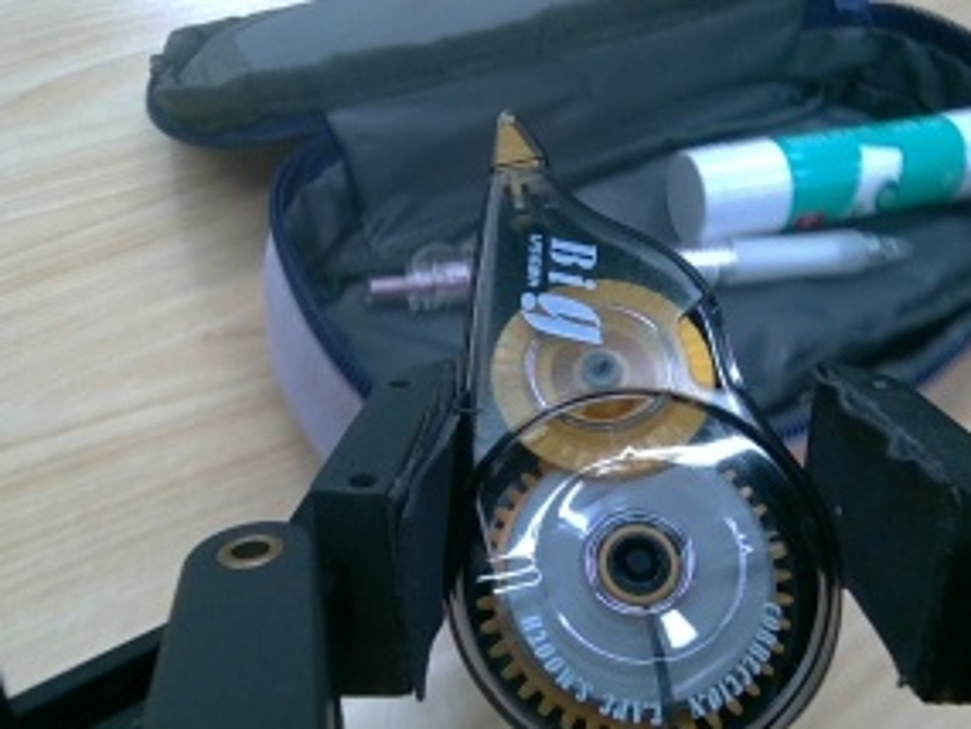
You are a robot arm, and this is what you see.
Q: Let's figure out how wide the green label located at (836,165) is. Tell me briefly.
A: 2.3 cm
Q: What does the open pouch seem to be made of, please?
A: Fabric, with a dark lining
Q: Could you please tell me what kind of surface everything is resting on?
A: Everything is resting on a light surface with a wood-grain pattern.
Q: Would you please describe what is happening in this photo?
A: A black gripper has its two jaws on either side of a see-through correction tape dispenser with visible gears. Behind it is an open zippered pouch holding a white and green tube and what looks like a pen. The pouch sits on a pale wood-grain surface.
